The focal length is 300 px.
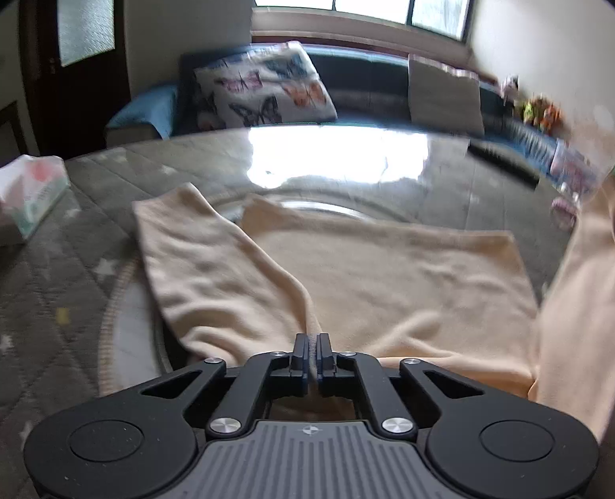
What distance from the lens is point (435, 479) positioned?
0.040m

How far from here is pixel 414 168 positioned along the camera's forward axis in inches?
14.76

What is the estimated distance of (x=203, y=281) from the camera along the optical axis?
20.3cm

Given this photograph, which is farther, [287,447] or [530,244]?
[530,244]

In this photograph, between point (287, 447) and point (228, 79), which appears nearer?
point (287, 447)

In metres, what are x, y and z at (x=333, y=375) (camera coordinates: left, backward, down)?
(-0.009, -0.096, 0.044)

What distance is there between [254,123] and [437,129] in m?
1.141

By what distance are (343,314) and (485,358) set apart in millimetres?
110

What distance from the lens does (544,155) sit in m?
1.456

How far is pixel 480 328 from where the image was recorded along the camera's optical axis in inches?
7.46

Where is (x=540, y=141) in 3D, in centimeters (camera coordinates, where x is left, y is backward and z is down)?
(-162.6, -147.8, -80.2)

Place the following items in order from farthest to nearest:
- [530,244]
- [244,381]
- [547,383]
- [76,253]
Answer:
[530,244]
[76,253]
[547,383]
[244,381]

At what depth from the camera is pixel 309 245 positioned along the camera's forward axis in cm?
24.4

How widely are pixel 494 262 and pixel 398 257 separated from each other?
101mm

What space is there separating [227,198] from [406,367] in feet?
0.821

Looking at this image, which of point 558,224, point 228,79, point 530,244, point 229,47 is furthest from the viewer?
point 229,47

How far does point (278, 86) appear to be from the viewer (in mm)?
1249

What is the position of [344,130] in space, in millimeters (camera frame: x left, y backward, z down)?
(-60, -451, -195)

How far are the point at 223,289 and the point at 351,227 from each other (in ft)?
0.417

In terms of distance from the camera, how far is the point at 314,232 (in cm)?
25.6

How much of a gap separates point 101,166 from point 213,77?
114.4 centimetres

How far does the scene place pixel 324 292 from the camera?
21.0cm

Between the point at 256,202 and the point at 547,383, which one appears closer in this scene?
the point at 547,383
